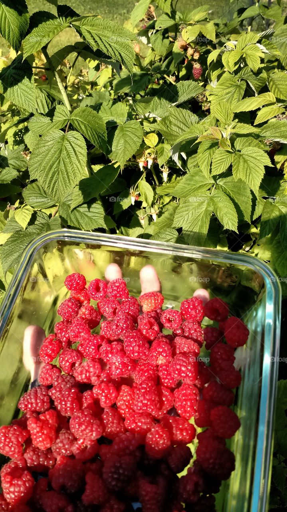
[request] Could you tell me the width of the green leaf at (x=58, y=162)?
[reply] About 75 millimetres.
[request] Quick check: width of the plant stem at (x=58, y=80)?
[reply] Close to 6 millimetres.
[request] Tell me the distance from the viewpoint to the green leaf at (x=58, y=162).
[reply] The green leaf at (x=58, y=162) sits about 606 millimetres away.
[request] Compute the depth of the plant stem at (x=58, y=80) in camera coordinates.
[reply] Somewhere near 661 millimetres.
